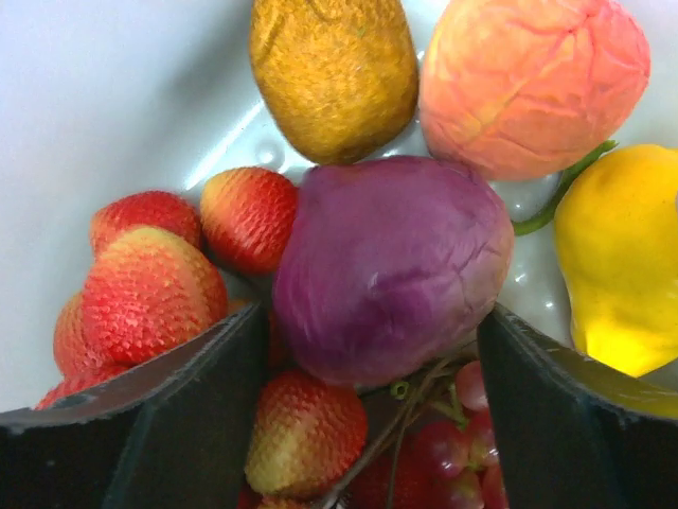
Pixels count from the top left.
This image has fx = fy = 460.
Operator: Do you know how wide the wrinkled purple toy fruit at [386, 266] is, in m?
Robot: approx. 0.060 metres
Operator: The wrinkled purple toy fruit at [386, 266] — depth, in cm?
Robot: approx. 11.1 centimetres
